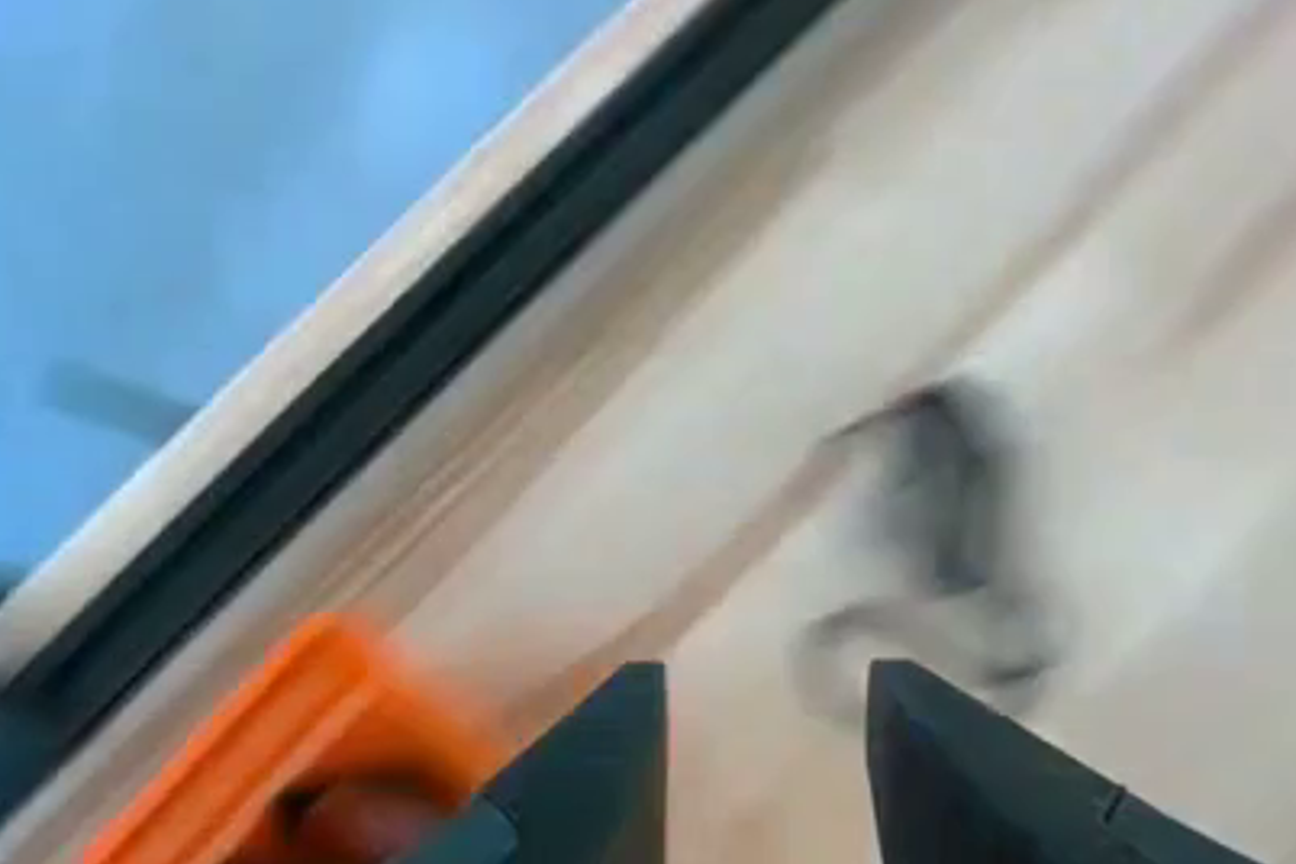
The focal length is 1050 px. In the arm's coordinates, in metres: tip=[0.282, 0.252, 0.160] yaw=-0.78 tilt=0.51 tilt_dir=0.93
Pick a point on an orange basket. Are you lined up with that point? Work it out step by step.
Orange basket: pixel (336, 717)
Where the gripper would land: (775, 705)
Gap right in the image ≈ -0.109 m
Gap up in the image ≈ -0.002 m
Image right, in the arm's axes = (cos(yaw), sin(yaw)) = (cos(-0.78), sin(-0.78)) = (0.711, -0.703)
Image up, in the arm's axes = (-sin(yaw), cos(yaw)) = (0.703, 0.711)
Move = gap right × image right + gap up × image up = -0.109 × (0.711, -0.703) + (-0.002) × (0.703, 0.711) = (-0.079, 0.075) m
Target = tip + move = (0.282, 0.252) + (-0.079, 0.075) = (0.203, 0.327) m
Distance to move = √((-0.079)² + 0.075²) = 0.109 m
Lined up (within 0.02 m)? 0.109 ≥ 0.02, so no
